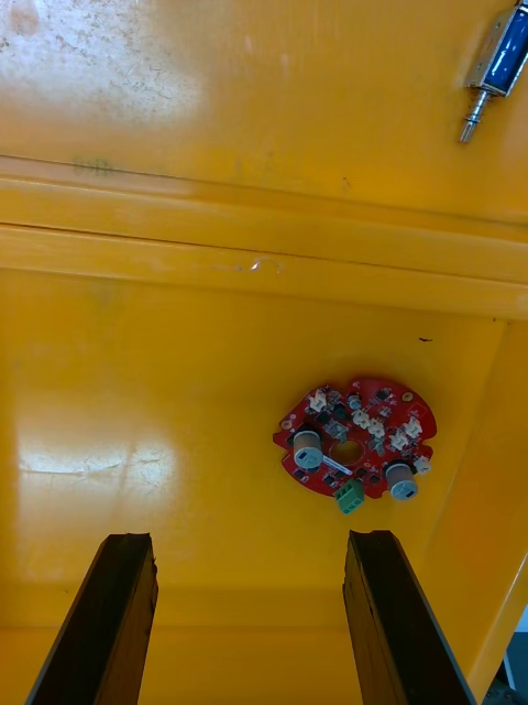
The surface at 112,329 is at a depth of 9.0 inches.
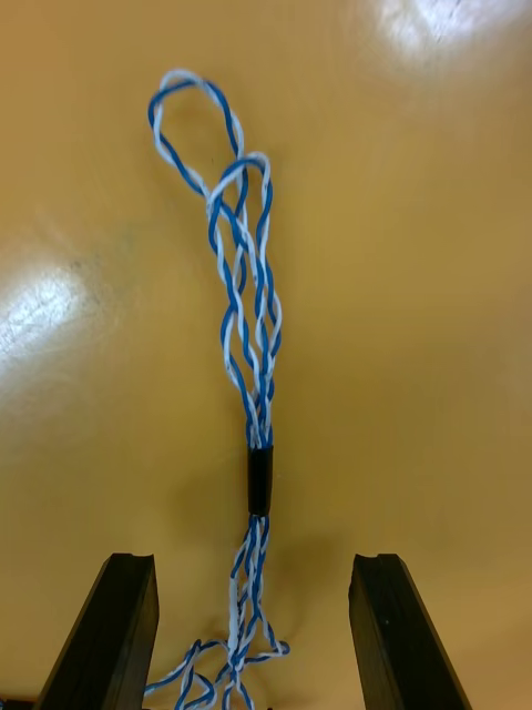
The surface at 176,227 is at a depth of 3.7 inches.
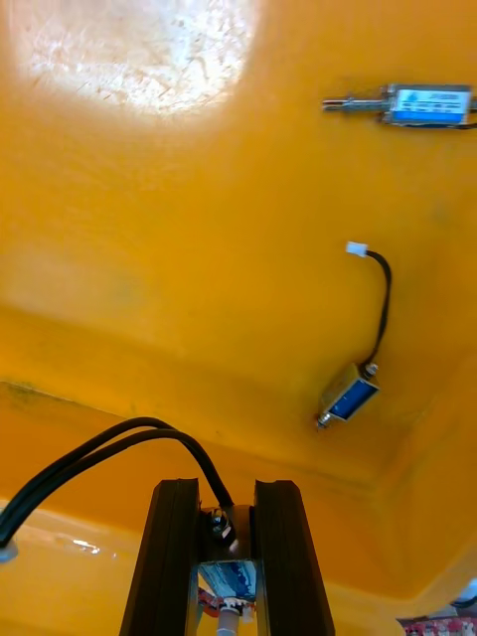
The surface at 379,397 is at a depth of 8.7 inches.
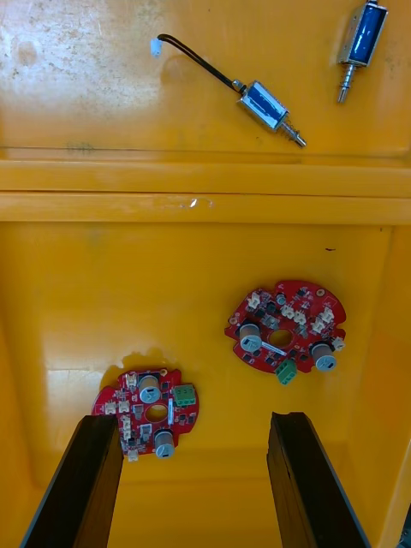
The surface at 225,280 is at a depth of 10.2 inches.
